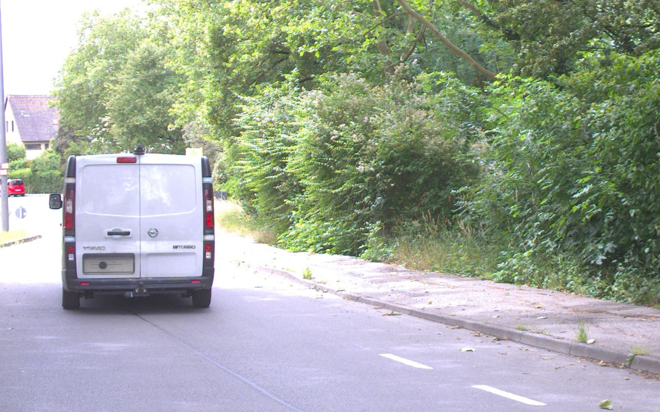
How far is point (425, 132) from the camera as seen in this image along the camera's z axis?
25559mm

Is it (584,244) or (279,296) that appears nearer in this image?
(584,244)

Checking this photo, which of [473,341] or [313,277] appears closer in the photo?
[473,341]

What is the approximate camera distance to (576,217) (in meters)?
17.7

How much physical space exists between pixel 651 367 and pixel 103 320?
23.0ft

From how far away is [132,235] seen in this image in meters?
15.5

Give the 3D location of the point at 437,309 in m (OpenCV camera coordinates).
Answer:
(1.28, 1.21, 15.84)

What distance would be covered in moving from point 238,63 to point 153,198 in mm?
20085

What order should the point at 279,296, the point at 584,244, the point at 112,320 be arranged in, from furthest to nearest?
the point at 279,296 > the point at 584,244 > the point at 112,320

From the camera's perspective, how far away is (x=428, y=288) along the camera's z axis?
60.3 feet

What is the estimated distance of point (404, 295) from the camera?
17.7 metres

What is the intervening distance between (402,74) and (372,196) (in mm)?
5826

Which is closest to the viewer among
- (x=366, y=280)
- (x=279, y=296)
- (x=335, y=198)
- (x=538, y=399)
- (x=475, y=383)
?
(x=538, y=399)

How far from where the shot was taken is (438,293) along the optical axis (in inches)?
696

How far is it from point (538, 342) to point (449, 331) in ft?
5.80

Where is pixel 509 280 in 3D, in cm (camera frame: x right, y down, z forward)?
(247, 102, 1844)

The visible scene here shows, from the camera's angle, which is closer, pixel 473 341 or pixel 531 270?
pixel 473 341

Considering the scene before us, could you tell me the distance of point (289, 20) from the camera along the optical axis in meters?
35.8

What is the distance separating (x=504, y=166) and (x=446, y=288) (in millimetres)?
3490

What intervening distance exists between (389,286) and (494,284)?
155 centimetres

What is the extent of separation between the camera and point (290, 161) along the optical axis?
3217 cm

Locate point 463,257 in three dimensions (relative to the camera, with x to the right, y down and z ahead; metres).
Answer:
(2.11, 0.81, 21.05)

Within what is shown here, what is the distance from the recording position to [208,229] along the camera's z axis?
51.7ft
